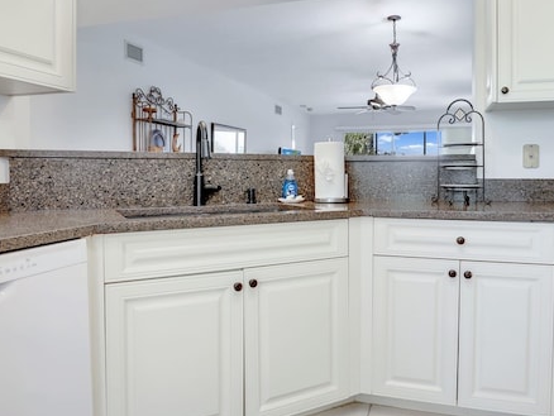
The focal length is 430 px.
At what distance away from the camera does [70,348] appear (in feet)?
4.35

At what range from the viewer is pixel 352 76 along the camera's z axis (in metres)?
6.11

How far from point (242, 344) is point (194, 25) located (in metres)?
3.49

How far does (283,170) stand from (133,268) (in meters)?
0.98

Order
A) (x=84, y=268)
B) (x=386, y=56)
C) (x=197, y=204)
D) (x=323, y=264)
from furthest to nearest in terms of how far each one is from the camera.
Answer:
(x=386, y=56) > (x=197, y=204) > (x=323, y=264) > (x=84, y=268)

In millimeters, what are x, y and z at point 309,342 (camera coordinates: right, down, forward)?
(131, 514, 1715)

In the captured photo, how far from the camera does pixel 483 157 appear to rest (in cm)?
202

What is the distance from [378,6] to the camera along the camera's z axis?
11.7ft

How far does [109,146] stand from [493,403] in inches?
145

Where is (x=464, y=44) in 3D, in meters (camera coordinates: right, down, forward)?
(2.09, -1.82, 4.53)

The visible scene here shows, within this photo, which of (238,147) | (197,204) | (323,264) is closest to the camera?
(323,264)

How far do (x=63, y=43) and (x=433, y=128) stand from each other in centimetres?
848

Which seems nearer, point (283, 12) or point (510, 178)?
point (510, 178)

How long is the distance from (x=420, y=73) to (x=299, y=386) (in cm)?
530

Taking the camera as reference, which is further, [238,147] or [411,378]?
[238,147]

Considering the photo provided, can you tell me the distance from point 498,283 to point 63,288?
1451 mm

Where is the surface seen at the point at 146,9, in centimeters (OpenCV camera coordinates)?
(-87, -134, 293)

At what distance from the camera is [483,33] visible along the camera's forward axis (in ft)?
6.80

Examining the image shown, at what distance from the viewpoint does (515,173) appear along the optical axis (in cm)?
205

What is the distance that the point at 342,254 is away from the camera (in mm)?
1725

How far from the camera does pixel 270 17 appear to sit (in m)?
3.92

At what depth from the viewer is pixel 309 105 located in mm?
8496

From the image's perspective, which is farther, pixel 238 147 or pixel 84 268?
pixel 238 147
